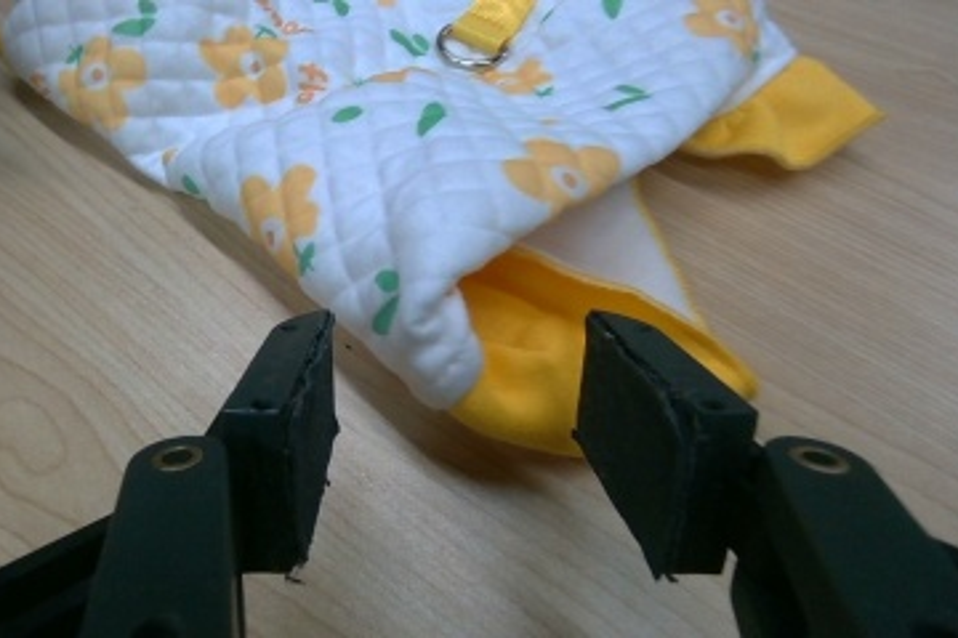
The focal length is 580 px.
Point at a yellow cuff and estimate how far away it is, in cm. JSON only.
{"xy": [807, 112], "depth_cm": 17.5}
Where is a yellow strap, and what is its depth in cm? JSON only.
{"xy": [493, 33], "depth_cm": 18.9}
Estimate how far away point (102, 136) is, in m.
0.174
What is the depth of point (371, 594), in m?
0.113
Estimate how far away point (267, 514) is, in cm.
7.2
